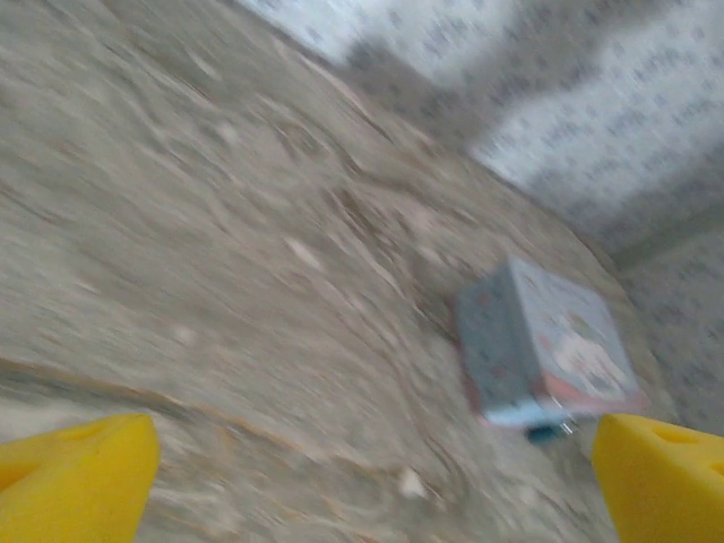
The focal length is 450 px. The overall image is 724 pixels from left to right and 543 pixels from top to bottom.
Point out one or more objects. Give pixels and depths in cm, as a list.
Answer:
- padlock [549,431]: 39.3 cm
- tin [549,356]: 34.3 cm

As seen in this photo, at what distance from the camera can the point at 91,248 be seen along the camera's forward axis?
237 millimetres

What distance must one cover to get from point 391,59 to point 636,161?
41.8 cm

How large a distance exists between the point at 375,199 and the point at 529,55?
10.58 inches

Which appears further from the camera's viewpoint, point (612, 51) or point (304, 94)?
point (612, 51)

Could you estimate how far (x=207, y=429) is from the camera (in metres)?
0.232

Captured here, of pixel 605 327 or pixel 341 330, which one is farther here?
pixel 605 327

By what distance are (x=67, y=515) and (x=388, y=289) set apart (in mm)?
318

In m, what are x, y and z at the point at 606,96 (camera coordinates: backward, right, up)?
(-0.564, 0.307, 0.225)

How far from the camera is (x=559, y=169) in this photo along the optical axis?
665mm

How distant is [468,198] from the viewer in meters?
0.561

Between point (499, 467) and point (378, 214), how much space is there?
24.4 centimetres

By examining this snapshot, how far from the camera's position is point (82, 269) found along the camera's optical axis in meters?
0.229

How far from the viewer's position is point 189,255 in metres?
0.273

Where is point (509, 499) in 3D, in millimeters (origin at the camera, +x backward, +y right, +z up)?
(-354, 114, -183)

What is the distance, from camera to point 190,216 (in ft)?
0.942

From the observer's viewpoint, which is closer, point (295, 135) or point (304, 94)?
point (295, 135)

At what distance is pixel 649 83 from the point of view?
1.809ft
